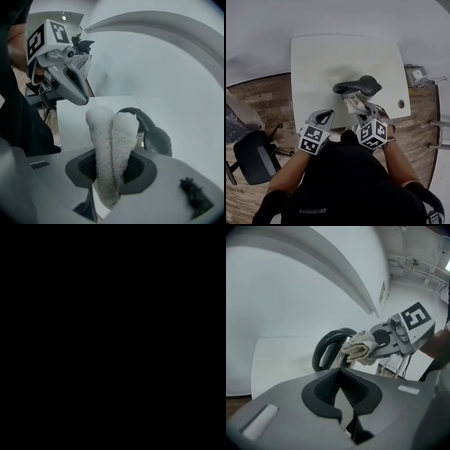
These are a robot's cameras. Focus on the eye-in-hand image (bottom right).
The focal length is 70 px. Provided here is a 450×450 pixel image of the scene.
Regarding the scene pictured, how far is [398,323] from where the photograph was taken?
0.120m

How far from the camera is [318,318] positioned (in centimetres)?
58.0

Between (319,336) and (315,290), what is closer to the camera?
(315,290)

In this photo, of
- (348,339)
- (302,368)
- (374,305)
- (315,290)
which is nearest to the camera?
(348,339)

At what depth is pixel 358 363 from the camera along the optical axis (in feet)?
1.500

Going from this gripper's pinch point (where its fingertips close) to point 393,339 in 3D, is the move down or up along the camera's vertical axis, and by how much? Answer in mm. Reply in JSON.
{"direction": "up", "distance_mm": 48}

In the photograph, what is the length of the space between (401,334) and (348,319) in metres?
0.855

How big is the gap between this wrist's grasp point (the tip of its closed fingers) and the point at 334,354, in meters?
0.123

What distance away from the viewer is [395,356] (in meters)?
1.578

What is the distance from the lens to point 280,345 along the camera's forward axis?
0.334 m

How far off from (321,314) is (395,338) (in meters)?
0.582

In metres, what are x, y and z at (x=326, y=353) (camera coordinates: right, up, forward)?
(-0.042, -0.061, 0.245)

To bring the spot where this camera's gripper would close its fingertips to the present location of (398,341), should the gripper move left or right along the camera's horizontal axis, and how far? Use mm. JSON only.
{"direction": "right", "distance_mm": 127}

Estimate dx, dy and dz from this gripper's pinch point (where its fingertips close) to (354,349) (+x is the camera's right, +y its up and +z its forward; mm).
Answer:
(27, 26, 43)

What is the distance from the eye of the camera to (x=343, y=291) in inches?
24.61

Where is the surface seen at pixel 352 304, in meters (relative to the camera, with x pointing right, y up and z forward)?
(0.208, 0.463, 0.849)

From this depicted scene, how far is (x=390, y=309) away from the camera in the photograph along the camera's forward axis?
1566 millimetres

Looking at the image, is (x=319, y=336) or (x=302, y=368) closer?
(x=302, y=368)

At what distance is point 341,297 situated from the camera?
64.9 cm

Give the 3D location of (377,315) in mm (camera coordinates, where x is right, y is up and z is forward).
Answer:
(1079, 631, 1578)

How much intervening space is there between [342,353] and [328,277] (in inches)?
24.32

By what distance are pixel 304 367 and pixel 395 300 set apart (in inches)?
101.77

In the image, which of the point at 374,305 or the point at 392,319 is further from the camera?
the point at 374,305

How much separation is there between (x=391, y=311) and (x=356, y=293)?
1551mm

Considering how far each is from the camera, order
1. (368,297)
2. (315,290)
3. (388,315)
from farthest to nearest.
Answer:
1. (388,315)
2. (368,297)
3. (315,290)

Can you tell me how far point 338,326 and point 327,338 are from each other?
26.60 inches

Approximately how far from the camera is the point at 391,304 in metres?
1.530
